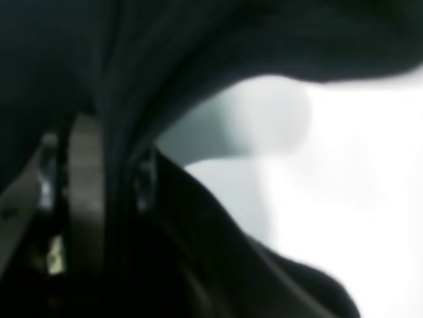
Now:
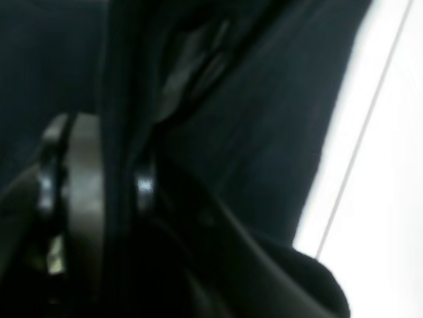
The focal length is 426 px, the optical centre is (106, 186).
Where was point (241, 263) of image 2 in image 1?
on the gripper
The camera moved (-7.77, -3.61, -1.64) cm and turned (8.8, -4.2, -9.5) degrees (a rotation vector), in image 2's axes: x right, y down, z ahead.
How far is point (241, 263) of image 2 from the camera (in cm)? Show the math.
In image 1: it moves with the camera, so can't triangulate
Estimated depth: about 7.2 cm
